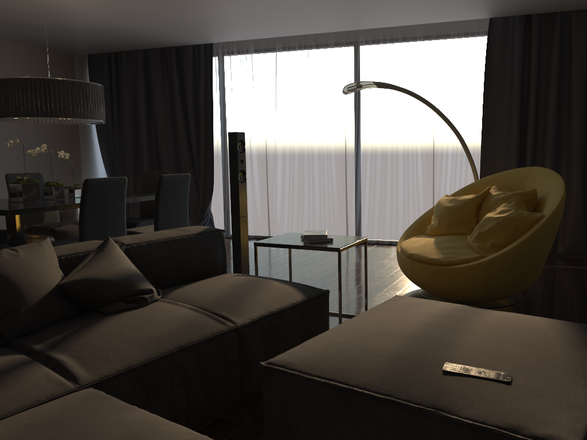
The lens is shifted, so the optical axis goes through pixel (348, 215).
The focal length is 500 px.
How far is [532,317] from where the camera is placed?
2171mm

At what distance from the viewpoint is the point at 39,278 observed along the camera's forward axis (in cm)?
203

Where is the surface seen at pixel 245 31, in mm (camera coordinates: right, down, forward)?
(-1156, -2055, 5653)

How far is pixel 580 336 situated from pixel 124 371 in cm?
166

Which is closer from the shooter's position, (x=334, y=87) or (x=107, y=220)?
(x=107, y=220)

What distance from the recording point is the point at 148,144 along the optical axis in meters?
6.89

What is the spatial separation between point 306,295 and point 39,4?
4.02m

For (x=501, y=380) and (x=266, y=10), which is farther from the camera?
(x=266, y=10)

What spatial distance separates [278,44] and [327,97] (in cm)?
96

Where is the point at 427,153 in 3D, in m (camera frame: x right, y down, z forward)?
(0.94, -0.74, 6.01)

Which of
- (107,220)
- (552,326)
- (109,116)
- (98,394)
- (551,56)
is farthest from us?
(109,116)

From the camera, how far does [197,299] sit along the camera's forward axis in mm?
2369

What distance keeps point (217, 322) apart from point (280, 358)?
0.48 metres

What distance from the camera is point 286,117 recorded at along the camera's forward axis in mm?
6492

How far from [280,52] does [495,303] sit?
429 centimetres

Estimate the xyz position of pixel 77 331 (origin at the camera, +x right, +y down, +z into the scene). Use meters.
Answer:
(-1.02, 0.44, 1.90)

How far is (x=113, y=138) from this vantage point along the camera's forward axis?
23.3ft

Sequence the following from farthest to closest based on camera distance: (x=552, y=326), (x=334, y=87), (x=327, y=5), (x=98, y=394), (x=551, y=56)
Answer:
(x=334, y=87), (x=551, y=56), (x=327, y=5), (x=552, y=326), (x=98, y=394)

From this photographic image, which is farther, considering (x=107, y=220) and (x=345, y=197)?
(x=345, y=197)

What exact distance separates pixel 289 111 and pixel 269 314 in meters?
4.58

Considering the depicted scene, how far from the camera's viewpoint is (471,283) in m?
3.35

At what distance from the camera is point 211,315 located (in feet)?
7.18

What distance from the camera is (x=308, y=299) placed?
255cm
